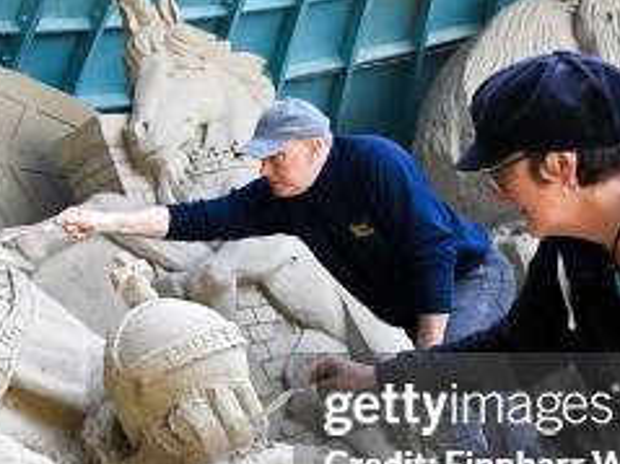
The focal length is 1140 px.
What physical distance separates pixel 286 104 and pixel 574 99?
4.91ft

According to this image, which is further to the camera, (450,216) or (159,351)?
(450,216)

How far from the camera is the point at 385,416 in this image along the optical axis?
2.59 metres

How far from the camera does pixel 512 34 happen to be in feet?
23.1

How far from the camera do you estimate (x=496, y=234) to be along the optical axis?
617cm

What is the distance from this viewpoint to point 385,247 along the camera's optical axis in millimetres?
3419

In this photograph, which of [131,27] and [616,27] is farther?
[616,27]

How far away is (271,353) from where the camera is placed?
161 inches

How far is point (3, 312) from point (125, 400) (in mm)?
653

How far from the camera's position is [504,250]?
231 inches

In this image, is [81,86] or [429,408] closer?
[429,408]

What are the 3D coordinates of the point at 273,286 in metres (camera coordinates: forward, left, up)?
(4.24, 0.14, -0.20)

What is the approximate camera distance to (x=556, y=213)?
199 centimetres

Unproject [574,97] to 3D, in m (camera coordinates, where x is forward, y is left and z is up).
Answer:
(1.91, -0.42, 0.22)

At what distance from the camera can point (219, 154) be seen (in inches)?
210

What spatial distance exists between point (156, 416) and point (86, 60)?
13.8 feet

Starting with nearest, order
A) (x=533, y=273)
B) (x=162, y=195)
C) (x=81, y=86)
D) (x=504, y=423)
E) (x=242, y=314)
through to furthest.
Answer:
(x=533, y=273) → (x=504, y=423) → (x=242, y=314) → (x=162, y=195) → (x=81, y=86)

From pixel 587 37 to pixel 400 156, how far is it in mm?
3974

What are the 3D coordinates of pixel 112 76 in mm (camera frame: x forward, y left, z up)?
(6540, 1144, 906)

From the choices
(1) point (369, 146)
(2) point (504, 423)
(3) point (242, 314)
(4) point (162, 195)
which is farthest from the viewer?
(4) point (162, 195)

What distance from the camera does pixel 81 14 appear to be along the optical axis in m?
6.24

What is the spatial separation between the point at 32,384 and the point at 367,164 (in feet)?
3.91

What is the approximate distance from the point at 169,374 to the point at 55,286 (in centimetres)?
202
